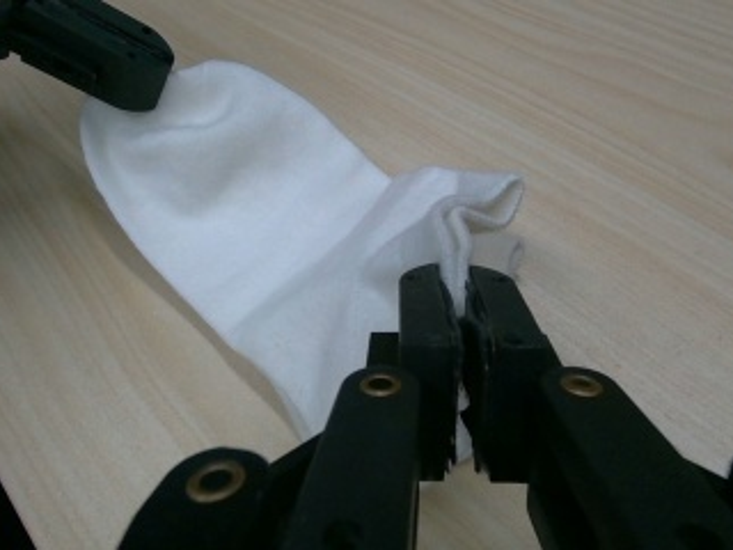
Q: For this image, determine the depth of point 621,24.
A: approximately 21.6 centimetres
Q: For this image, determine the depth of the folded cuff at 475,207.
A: approximately 11.7 centimetres
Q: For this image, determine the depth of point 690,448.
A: approximately 12.7 centimetres
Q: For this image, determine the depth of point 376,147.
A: approximately 20.1 centimetres
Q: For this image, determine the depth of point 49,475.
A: approximately 15.6 centimetres
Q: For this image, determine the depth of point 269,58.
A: approximately 24.2 centimetres
